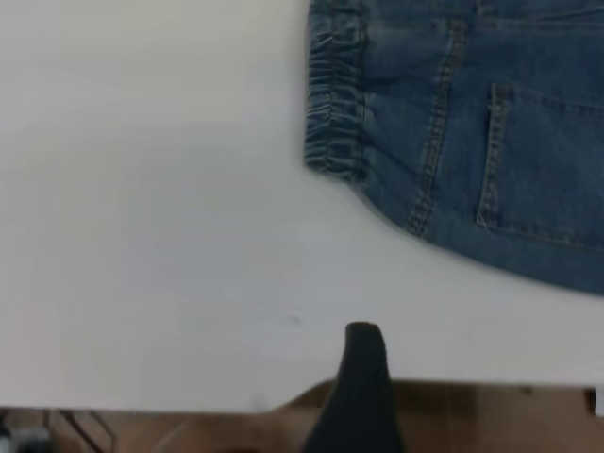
How far away from the viewer does the spot at (404, 78) sit? Measure in cm. Number only.
44.7
If I'm looking through this camera, how far away is the waistband @ (335, 95)? Measure in cm. Number only.
43.9
Tell me how far it is between the waistband @ (335, 95) and the spot at (226, 362). Measure in cm. Number only.
21.2
From where this photo was taken, how far away is the spot at (268, 106)? Measure in cm. Number only.
46.3
What's the as-the-crow-flies distance from the spot at (382, 22) to the spot at (268, 106)? Measure in cm. Number only.
11.0
How far does the camera sit from the spot at (382, 22)? Measure in cm. Number only.
45.5
I'd like the distance from the camera to the spot at (14, 159). Measure in cm. Number only.
43.0
